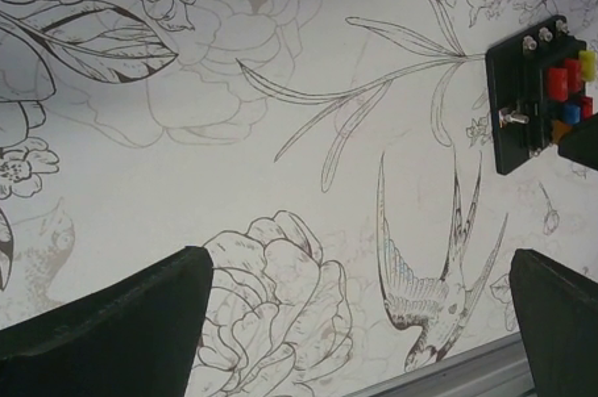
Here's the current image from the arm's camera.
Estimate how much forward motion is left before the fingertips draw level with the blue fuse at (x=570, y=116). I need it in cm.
16.4
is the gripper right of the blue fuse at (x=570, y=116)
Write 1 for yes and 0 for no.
0
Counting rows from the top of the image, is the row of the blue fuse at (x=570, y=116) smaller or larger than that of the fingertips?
smaller
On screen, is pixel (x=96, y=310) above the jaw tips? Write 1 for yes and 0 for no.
0
